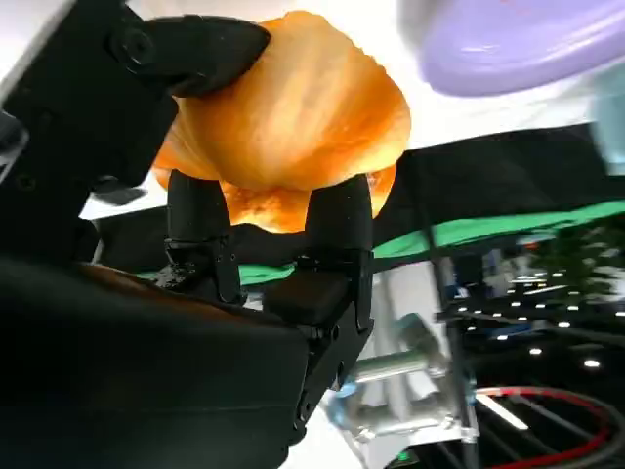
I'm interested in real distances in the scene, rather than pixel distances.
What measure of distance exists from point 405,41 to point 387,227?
23.01 inches

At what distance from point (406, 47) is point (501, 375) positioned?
5232 mm

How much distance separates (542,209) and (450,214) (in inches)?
7.70

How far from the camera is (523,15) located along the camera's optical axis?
9.33 inches

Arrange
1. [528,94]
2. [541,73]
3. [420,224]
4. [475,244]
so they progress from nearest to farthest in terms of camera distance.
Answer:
[541,73]
[528,94]
[420,224]
[475,244]

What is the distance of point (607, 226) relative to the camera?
12.092ft

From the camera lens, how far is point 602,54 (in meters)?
0.273

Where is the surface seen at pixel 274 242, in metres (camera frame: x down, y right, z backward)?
(0.008, -0.071, -0.725)

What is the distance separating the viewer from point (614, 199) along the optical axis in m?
0.793

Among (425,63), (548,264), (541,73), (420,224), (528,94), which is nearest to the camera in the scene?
(425,63)

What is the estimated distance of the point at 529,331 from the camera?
178.94 inches

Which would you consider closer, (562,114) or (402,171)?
(562,114)

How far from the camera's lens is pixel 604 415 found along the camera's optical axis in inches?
144.94

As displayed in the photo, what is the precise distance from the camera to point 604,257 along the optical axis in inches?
147.53

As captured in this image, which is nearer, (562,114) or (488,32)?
(488,32)

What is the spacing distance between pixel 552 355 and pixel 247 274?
189.01 inches

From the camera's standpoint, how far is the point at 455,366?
0.744 m

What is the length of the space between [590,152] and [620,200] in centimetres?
12.2

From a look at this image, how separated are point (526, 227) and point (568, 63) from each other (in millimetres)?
733

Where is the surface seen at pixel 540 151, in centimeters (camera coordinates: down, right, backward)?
(-18.0, 47.4, -79.0)

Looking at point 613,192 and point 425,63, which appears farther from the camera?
point 613,192

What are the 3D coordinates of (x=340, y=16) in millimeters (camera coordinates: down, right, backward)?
(-119, 15, -203)

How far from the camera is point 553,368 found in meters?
4.355
